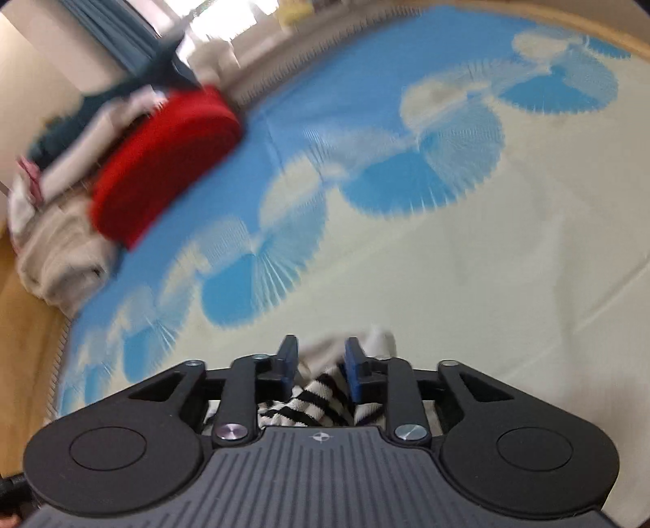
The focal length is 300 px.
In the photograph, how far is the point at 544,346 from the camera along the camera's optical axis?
0.628 ft

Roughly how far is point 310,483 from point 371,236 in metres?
0.33

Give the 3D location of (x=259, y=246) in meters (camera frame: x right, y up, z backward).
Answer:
(-0.099, 0.044, -0.482)

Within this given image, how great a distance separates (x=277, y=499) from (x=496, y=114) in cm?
47.1

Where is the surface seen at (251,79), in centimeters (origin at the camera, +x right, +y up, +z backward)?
(-28.1, 78.2, -102.0)

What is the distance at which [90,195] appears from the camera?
81.8 centimetres

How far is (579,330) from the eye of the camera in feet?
0.58

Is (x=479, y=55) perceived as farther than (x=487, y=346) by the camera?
Yes

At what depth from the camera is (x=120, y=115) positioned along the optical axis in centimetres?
70.8

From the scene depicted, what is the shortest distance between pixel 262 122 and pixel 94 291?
2.856 feet

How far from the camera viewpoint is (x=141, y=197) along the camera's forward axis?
0.78 meters

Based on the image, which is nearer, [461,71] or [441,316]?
[441,316]

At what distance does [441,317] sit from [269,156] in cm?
53.8

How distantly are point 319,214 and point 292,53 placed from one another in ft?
3.12

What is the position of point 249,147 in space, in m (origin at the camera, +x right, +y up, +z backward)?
(-0.190, 0.337, -0.746)

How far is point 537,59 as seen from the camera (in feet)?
1.07

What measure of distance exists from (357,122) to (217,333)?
44.0 cm

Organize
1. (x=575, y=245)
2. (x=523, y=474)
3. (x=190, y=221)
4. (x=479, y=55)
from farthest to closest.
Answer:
(x=190, y=221) → (x=479, y=55) → (x=575, y=245) → (x=523, y=474)

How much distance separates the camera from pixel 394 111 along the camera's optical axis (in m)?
0.47

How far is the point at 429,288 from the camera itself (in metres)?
0.28

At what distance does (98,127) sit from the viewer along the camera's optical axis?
0.68 meters

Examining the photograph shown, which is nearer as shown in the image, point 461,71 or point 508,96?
point 508,96

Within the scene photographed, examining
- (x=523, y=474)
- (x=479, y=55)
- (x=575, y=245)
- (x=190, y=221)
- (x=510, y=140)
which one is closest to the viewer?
(x=523, y=474)
